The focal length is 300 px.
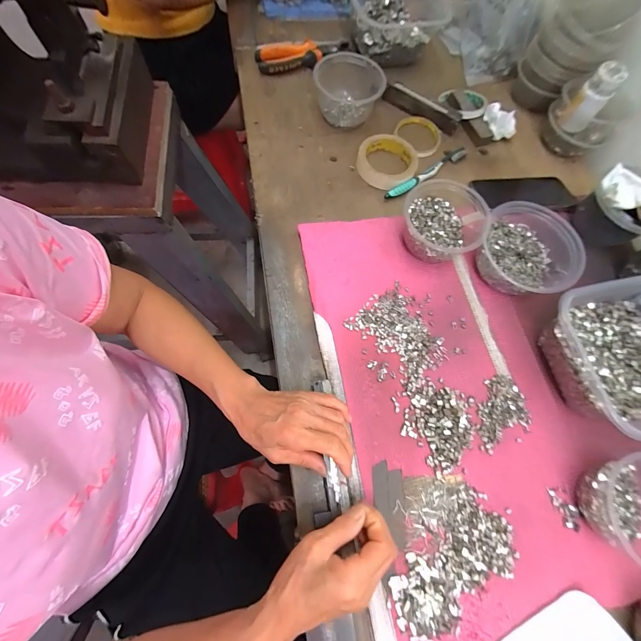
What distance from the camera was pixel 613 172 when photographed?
1.404 feet

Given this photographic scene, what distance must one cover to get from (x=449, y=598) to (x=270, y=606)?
18.9cm

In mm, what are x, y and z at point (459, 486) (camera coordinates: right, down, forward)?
(161, 193, 339)

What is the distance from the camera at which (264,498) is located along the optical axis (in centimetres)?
73.7

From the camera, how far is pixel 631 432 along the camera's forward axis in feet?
1.03

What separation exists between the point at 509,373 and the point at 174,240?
1.975 feet

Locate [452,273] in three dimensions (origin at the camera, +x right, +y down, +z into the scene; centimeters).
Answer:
(19.3, -6.8, 44.1)

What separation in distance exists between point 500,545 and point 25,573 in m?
0.42

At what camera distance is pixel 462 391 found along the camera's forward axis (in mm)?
378

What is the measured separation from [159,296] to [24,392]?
0.19 metres

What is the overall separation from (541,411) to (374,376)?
223 millimetres

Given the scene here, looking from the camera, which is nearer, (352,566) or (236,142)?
(352,566)

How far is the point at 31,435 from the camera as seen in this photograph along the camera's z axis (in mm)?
211

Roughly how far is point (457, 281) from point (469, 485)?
10.61 inches

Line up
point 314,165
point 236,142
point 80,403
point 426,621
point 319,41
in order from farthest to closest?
point 236,142
point 319,41
point 314,165
point 426,621
point 80,403

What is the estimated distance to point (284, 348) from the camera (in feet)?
1.28

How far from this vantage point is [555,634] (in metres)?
0.30

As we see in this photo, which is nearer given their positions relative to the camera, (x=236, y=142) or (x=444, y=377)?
(x=444, y=377)

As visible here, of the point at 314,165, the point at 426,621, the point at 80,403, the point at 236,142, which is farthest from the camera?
the point at 236,142

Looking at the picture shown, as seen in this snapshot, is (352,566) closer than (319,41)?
Yes

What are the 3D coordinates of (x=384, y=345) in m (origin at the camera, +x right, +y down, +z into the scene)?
(0.084, 0.033, 0.391)

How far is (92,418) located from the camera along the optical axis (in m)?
0.26

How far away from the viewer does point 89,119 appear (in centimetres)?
42.5
